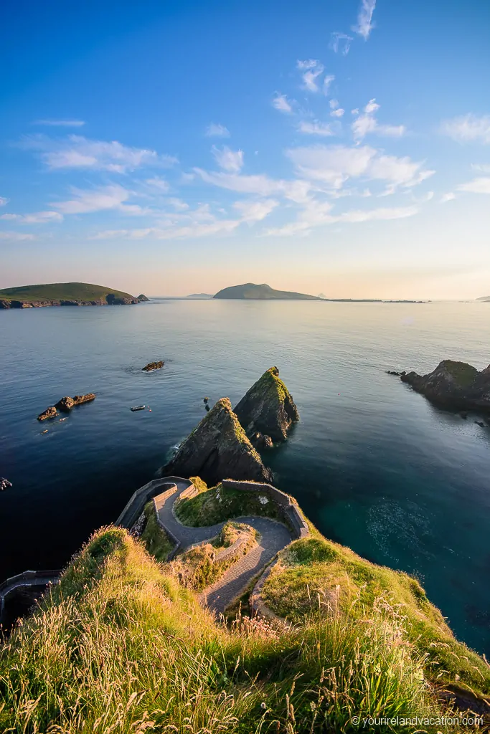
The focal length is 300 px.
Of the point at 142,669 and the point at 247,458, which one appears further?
the point at 247,458

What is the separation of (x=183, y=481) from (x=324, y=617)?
29.0 m

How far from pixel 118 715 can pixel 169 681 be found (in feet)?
3.78

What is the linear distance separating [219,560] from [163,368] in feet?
216

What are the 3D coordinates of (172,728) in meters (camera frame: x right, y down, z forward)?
(-0.96, 4.81, 3.95)

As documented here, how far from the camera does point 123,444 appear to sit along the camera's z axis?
141 ft

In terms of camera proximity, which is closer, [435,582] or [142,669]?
[142,669]

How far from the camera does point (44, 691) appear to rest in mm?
4695

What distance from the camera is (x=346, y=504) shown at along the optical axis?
3206 cm

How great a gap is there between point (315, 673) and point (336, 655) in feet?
1.36

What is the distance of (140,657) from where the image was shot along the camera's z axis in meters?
5.25

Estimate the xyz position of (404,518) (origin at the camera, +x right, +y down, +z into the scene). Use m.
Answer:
(15.96, 15.21, 29.81)

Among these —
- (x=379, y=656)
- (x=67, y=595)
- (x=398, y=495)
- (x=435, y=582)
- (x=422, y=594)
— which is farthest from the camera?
(x=398, y=495)

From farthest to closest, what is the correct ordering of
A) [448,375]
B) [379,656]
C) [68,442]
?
[448,375], [68,442], [379,656]

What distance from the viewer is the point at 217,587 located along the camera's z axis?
16812 millimetres

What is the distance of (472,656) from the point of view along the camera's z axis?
923cm

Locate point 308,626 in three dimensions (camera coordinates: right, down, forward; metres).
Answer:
(1.23, 5.06, 5.79)

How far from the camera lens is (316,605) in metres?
11.4

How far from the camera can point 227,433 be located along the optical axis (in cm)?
3772

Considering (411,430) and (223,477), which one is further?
(411,430)

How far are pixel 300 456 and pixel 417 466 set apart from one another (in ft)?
48.8

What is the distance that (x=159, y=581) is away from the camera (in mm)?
10750

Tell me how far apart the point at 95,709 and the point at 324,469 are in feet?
122
